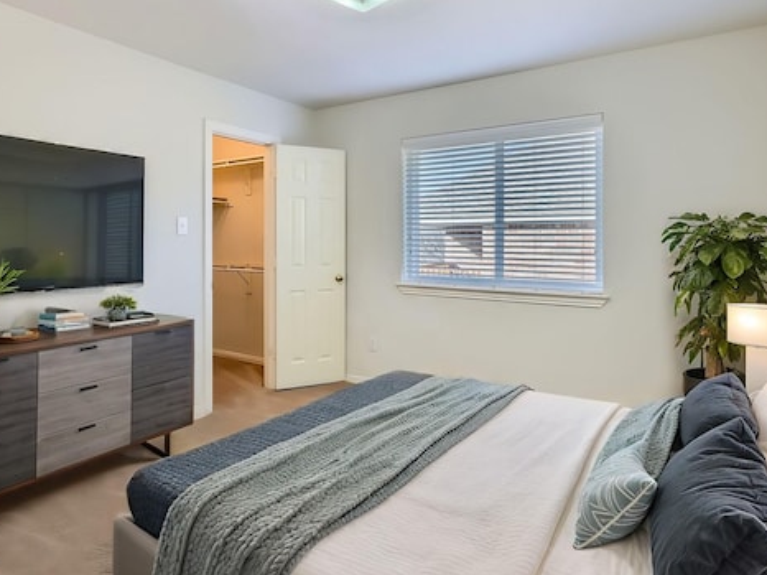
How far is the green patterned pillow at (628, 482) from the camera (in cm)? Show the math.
Edges: (651, 403), (598, 547)
Actual size ≈ 39.2 cm
Apparent size = √((651 − 598)² + (547 − 403)²) = 153 px
Focal length ≈ 510 px
Distance = focal length × actual size / apparent size = 510 × 39.2 / 153 = 130.7 cm
